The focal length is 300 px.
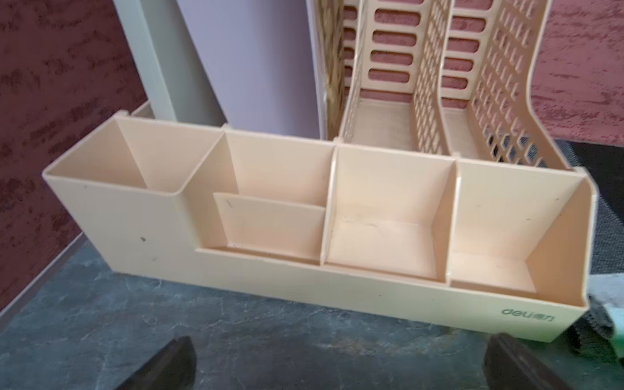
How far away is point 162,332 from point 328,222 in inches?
5.22

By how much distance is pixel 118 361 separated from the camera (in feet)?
0.687

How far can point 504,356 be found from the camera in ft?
0.272

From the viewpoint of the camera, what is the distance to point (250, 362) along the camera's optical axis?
0.204m

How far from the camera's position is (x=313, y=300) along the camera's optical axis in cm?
22.0

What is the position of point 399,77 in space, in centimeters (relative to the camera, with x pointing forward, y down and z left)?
(41.5, -15.8, -12.5)

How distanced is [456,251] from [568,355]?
94 millimetres

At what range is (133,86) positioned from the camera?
38.1 cm

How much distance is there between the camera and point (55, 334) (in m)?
0.223

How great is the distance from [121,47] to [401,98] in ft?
1.160

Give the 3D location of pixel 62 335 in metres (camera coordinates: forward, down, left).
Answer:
(0.223, 0.086, 0.163)

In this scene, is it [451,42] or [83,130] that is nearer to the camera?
[83,130]

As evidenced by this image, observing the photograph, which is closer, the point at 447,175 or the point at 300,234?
the point at 447,175

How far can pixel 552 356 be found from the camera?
0.197 metres

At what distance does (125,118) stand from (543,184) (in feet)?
0.956

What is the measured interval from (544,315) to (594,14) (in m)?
0.354

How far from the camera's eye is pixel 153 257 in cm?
22.5

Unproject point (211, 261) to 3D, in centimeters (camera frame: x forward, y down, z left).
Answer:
(21.2, 4.1, 6.6)

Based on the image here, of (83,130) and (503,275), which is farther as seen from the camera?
(83,130)

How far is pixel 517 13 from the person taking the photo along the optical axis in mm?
282

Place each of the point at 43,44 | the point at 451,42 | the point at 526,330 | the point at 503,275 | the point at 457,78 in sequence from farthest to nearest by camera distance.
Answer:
the point at 457,78 > the point at 451,42 > the point at 43,44 > the point at 503,275 > the point at 526,330

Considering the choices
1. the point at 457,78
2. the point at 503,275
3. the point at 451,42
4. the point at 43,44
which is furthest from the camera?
the point at 457,78

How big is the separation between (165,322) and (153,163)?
4.37 inches
